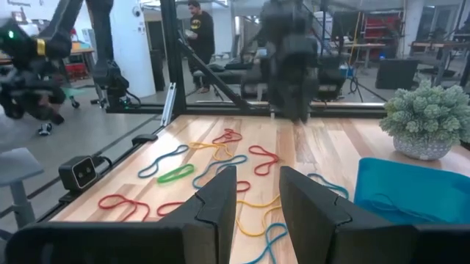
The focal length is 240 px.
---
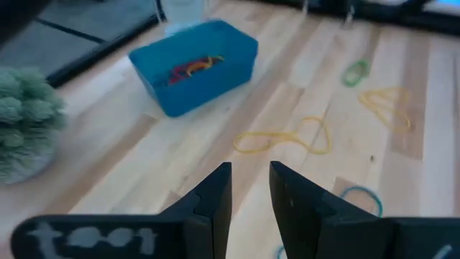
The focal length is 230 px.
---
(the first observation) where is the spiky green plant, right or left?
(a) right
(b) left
a
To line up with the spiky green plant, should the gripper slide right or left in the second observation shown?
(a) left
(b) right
a
